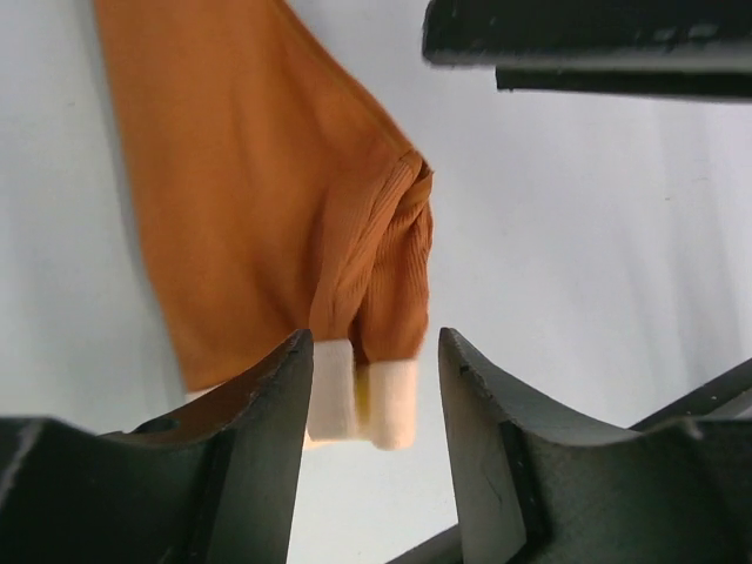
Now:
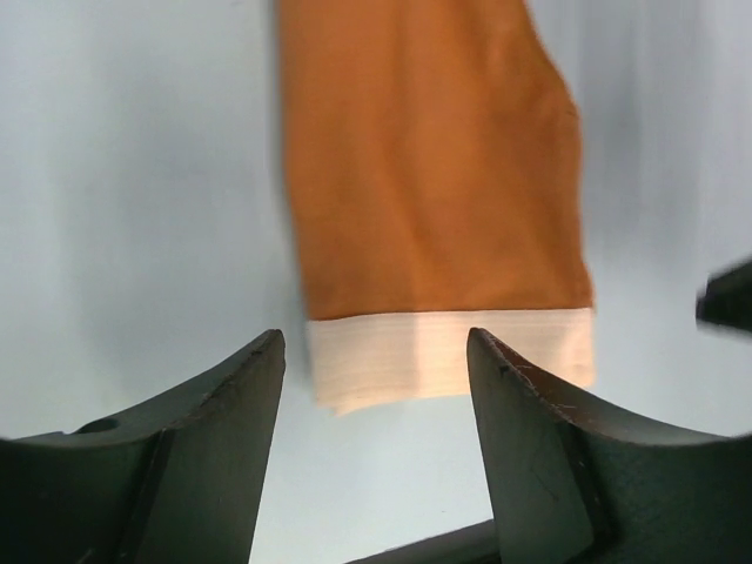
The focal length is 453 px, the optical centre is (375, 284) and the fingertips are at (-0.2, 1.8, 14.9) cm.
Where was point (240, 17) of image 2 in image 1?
[80, 115]
